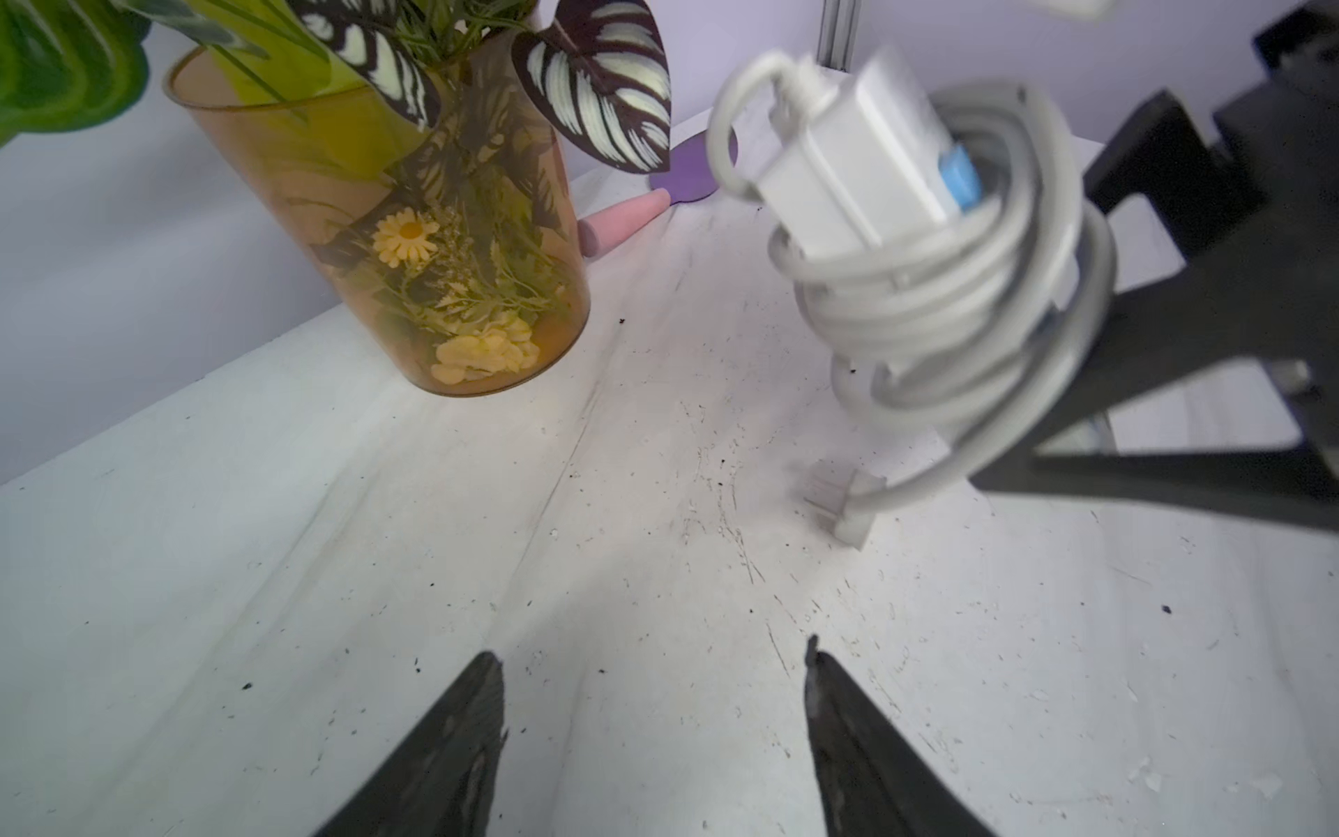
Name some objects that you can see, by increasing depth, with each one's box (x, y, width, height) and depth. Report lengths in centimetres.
1. green leafy plant: [0, 0, 670, 392], 19.3 cm
2. orange transparent vase: [166, 38, 423, 357], 22.9 cm
3. purple spatula: [578, 132, 161, 126], 37.1 cm

